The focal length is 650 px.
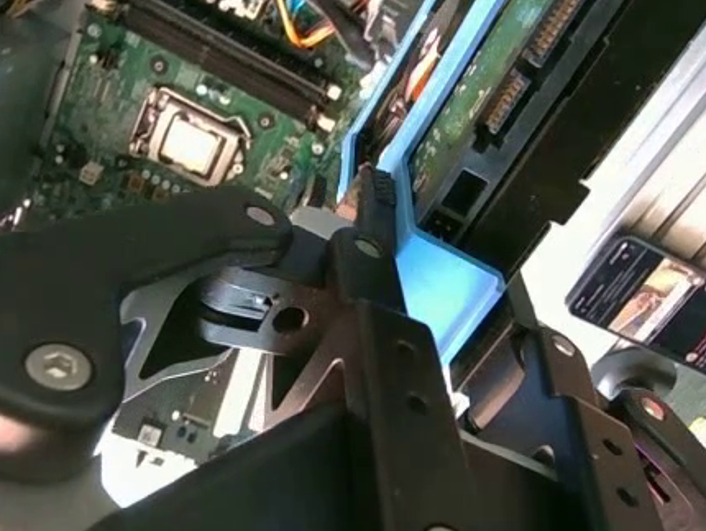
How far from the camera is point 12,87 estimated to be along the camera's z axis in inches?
14.83

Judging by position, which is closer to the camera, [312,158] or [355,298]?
[355,298]

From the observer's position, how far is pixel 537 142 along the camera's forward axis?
0.406ft

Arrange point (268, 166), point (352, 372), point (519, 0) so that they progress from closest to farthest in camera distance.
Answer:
point (352, 372) < point (519, 0) < point (268, 166)

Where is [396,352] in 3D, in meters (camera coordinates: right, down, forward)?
(0.006, 0.012, 0.088)

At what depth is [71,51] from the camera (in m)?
0.429

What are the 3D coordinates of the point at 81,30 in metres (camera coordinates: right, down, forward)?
(-0.172, -0.149, 0.421)

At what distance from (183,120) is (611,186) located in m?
0.302

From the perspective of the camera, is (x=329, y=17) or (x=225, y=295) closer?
(x=225, y=295)

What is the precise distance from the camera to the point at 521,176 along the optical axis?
0.418ft

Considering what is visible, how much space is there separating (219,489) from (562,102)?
0.302 ft

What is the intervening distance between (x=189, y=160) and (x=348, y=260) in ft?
1.179

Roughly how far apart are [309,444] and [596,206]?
0.440 metres

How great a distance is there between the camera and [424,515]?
0.213 feet

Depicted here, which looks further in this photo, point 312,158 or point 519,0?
point 312,158

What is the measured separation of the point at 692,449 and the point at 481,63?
0.087 m

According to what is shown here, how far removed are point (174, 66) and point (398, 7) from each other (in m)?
0.147

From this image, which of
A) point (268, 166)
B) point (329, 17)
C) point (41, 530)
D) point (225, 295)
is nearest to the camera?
point (41, 530)

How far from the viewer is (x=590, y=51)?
0.115 metres

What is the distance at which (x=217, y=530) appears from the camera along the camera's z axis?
6.1 cm

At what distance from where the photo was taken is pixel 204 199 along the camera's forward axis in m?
0.107

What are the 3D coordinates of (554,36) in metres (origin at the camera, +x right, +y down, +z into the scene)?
(0.037, -0.042, 0.118)

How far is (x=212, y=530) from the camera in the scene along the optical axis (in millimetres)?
61
